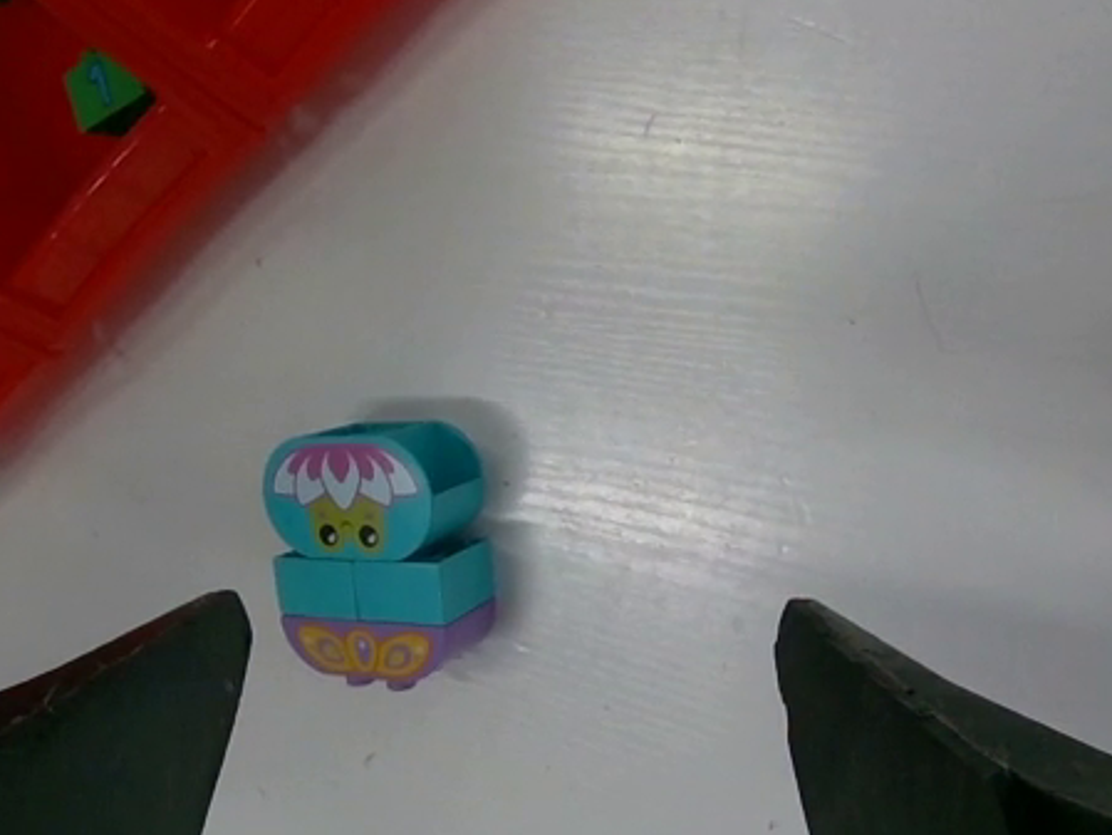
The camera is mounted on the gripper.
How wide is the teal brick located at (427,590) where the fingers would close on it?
2cm
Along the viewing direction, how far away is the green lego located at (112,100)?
30cm
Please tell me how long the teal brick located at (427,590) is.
4cm
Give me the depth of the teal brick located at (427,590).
29cm
